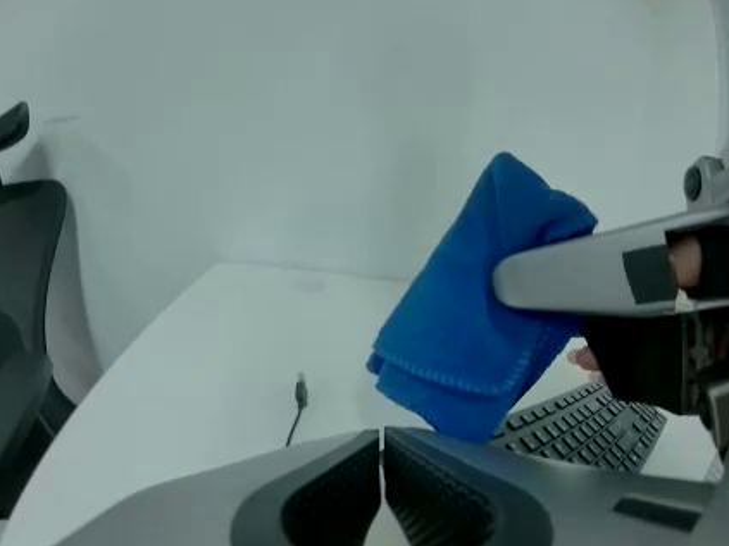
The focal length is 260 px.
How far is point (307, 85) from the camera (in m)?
0.401
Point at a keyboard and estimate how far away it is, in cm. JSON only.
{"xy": [585, 426], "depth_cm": 20.9}
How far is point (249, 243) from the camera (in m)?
0.498
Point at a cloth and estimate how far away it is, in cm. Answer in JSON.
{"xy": [455, 355], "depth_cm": 12.1}
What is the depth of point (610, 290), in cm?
7.3
